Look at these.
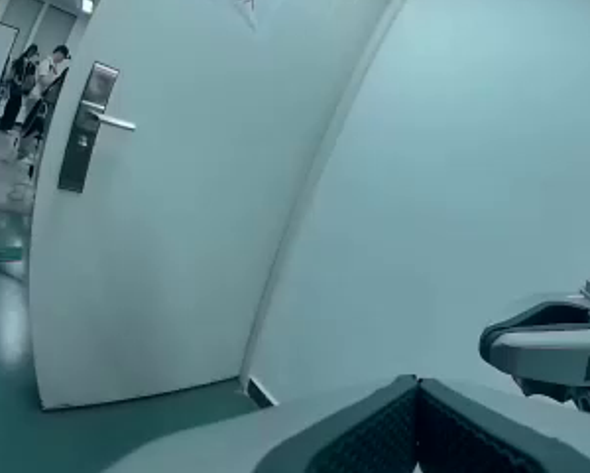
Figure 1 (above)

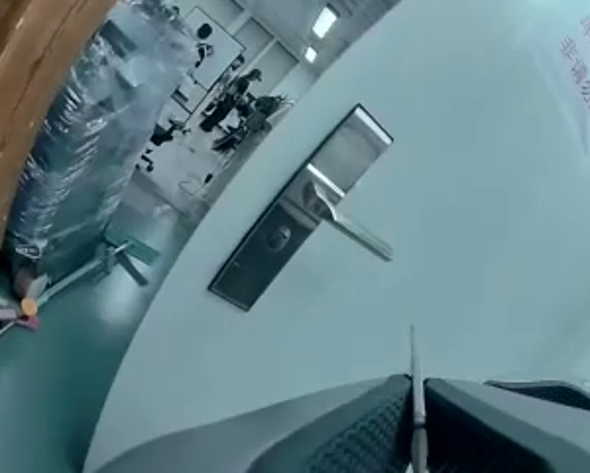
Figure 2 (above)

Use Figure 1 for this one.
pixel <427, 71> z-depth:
0.90m
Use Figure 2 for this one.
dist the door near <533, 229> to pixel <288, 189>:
0.45m
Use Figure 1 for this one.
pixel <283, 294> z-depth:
1.28m
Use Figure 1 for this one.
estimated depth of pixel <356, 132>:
1.09m
